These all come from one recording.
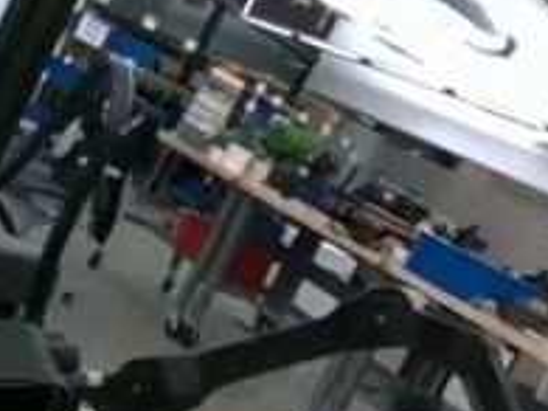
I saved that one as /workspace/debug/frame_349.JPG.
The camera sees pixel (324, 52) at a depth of 578 cm.
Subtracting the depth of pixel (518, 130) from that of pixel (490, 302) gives -187 cm.
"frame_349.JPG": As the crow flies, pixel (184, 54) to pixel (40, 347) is 541 cm.
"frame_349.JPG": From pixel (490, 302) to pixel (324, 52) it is 260 cm.
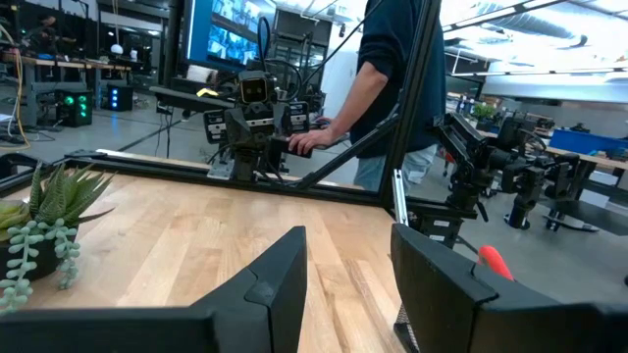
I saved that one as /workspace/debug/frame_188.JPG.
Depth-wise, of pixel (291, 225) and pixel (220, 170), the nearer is pixel (291, 225).
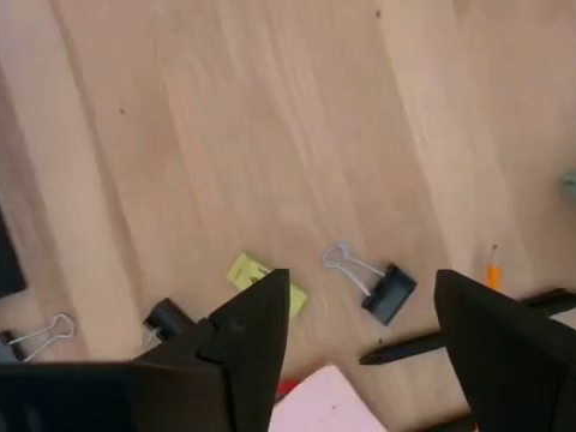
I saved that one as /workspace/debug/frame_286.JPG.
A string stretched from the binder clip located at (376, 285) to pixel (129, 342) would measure 16 cm.
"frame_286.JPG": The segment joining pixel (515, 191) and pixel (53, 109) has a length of 29 cm.
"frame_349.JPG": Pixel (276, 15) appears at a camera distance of 574 cm.
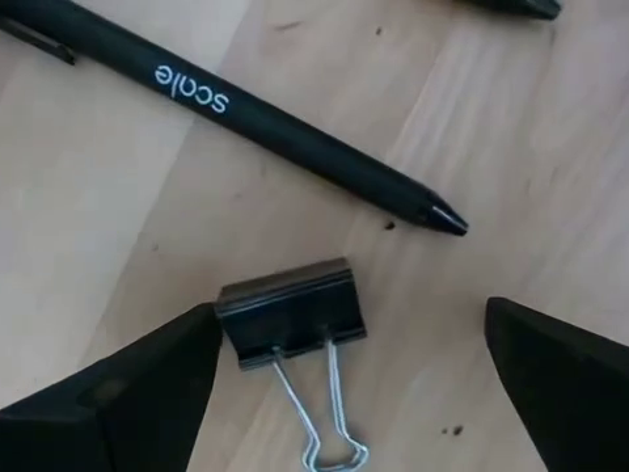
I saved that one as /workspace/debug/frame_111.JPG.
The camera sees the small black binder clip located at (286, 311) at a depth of 9 cm.
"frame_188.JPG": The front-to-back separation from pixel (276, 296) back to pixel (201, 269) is 35 cm.
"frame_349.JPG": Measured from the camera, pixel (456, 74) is 558 cm away.
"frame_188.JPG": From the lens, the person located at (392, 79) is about 92 cm away.
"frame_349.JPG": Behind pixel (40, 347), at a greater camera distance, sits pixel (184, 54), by 532 cm.
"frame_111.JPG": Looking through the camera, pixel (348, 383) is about 11 cm away.
